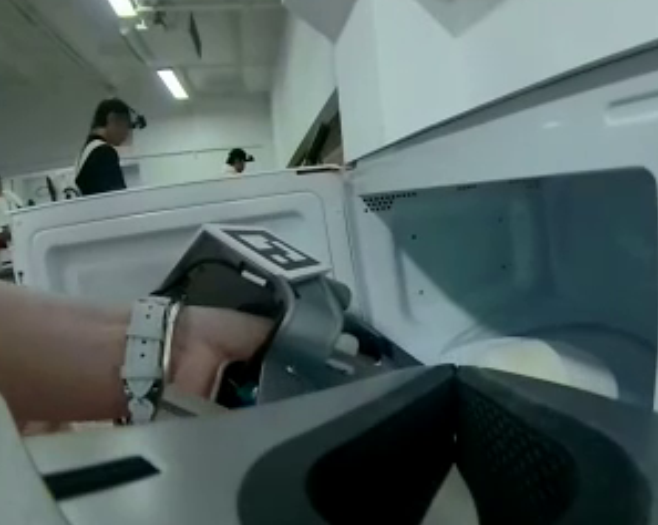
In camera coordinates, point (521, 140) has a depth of 10.2 cm.
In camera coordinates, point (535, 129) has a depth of 9.4 cm.
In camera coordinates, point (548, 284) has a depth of 39.5 cm.
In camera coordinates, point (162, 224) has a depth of 32.4 cm.
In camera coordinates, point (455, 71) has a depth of 63.0 cm.
